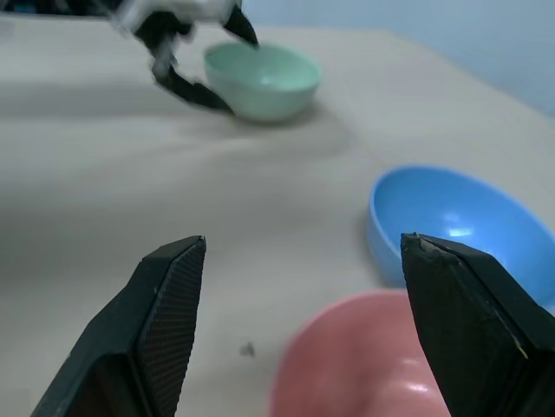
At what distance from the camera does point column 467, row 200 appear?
278 mm, roughly.
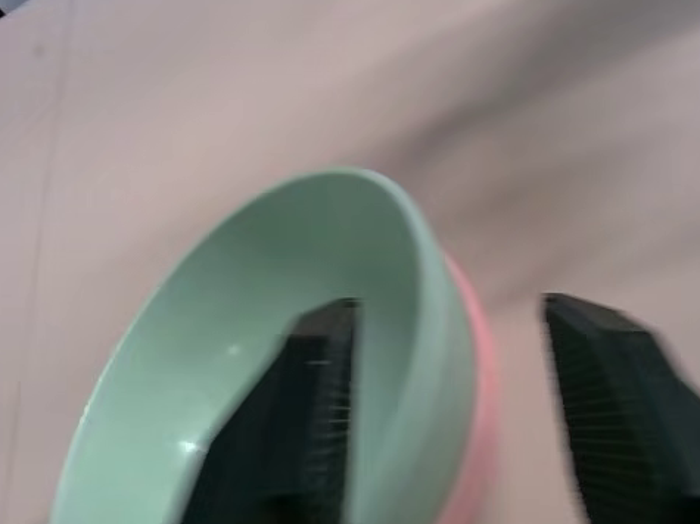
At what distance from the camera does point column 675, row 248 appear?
189 mm, roughly.
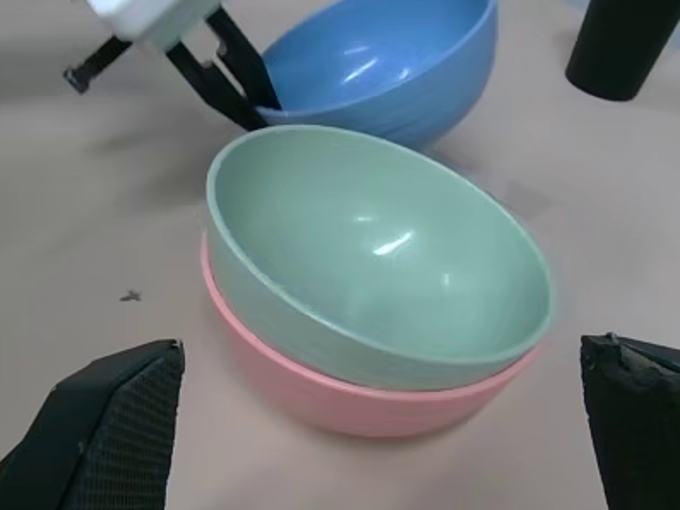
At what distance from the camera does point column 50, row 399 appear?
73 mm, roughly.
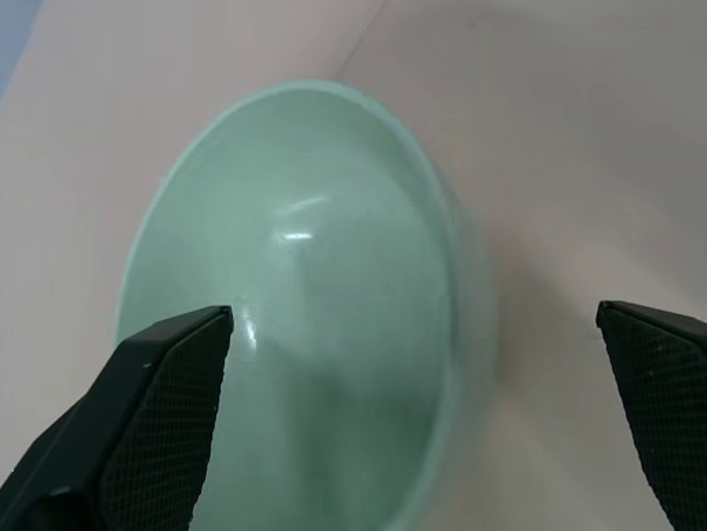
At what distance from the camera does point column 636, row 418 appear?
89 mm, roughly.
